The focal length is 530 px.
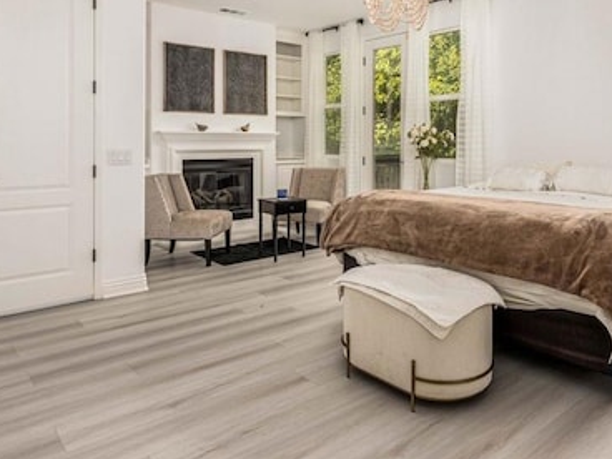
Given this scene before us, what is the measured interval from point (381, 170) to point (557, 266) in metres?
4.39

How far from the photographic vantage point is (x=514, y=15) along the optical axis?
15.7 ft

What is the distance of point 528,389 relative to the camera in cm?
251

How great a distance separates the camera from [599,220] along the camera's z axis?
2.41 m

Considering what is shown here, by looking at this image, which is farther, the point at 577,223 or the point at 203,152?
the point at 203,152

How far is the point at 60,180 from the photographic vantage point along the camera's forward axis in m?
4.18

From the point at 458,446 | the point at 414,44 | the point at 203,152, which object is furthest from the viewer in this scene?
the point at 203,152

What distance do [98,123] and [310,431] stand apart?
9.86ft

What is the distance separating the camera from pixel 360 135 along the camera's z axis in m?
6.83

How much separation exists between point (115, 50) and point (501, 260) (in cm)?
333

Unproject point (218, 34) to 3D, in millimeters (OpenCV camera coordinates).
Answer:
(-1083, -2501, 6807)

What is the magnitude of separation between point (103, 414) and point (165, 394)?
10.6 inches

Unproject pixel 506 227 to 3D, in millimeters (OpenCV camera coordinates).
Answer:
(1077, -12, 2719)

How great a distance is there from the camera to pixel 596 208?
2873 mm

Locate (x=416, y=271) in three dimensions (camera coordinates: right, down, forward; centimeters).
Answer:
(59, 22, 276)

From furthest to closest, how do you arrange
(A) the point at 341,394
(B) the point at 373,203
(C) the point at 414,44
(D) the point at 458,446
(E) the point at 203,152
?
(E) the point at 203,152
(C) the point at 414,44
(B) the point at 373,203
(A) the point at 341,394
(D) the point at 458,446

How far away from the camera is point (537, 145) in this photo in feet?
15.5

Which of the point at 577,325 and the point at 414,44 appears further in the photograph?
the point at 414,44

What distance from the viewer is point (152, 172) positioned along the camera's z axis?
6.63 meters

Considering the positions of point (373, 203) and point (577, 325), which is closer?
point (577, 325)

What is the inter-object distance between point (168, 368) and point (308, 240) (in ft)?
12.4

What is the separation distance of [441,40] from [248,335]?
3949 millimetres

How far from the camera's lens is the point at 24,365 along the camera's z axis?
10.5ft
